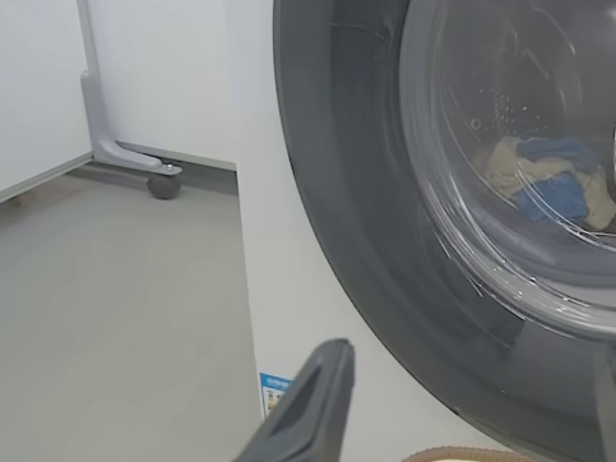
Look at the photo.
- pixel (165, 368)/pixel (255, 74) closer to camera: Pixel (255, 74).
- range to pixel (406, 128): 49 cm.
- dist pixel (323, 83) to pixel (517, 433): 29 cm.
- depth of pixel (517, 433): 44 cm.
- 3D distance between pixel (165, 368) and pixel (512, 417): 60 cm.
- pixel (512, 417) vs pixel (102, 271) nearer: Pixel (512, 417).
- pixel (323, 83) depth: 47 cm.
